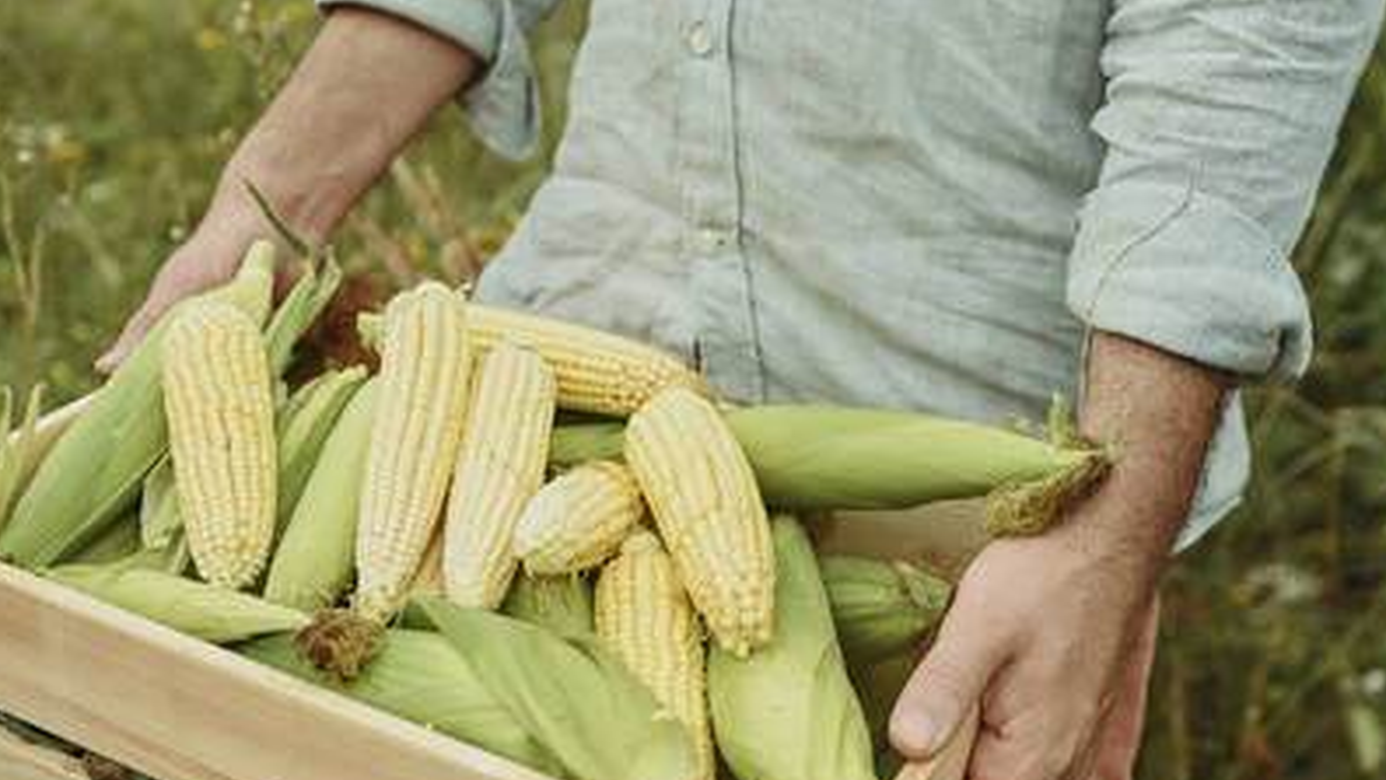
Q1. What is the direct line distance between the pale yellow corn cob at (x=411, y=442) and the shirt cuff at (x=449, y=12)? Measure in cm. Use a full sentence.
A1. distance from the pale yellow corn cob at (x=411, y=442) to the shirt cuff at (x=449, y=12) is roughly 38 cm

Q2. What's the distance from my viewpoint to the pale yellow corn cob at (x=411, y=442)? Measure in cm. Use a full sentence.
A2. In this image, the depth of the pale yellow corn cob at (x=411, y=442) is roughly 104 cm.

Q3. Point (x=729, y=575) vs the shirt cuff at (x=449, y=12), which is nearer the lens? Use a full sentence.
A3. In the depth comparison of point (x=729, y=575) and the shirt cuff at (x=449, y=12), the closer one is point (x=729, y=575).

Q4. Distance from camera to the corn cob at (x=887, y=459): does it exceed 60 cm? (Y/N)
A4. Y

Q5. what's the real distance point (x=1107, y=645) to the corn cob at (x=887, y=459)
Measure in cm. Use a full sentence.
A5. Taking depth into account, point (x=1107, y=645) and the corn cob at (x=887, y=459) are 12 cm apart.

